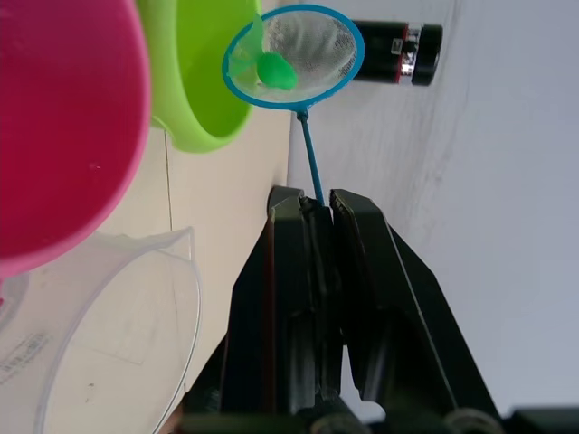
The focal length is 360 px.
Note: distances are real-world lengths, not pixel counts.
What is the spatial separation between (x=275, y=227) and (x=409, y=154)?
622mm

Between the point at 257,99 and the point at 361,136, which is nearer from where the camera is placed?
the point at 257,99

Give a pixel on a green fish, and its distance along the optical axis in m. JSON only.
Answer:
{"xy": [276, 71], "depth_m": 0.188}

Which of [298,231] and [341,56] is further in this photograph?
[341,56]

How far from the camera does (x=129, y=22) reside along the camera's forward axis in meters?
0.141

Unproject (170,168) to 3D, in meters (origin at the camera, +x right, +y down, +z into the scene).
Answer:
(-0.107, -0.040, 0.319)

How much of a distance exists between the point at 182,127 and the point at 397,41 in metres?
0.355

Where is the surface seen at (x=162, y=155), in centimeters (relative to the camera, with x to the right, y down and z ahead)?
(-10.9, -5.0, 30.4)

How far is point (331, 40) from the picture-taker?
19.2 centimetres

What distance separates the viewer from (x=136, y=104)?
15.4 centimetres

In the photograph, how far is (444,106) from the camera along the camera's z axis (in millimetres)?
596

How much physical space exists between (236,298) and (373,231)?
2.9 centimetres

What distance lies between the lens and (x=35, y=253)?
112 mm

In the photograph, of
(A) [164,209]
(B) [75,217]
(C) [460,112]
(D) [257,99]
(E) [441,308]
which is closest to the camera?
(E) [441,308]

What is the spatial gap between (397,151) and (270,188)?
24.2cm

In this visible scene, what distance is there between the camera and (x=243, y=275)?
6.5cm

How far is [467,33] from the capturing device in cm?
54.8

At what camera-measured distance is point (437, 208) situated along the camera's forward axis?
663mm
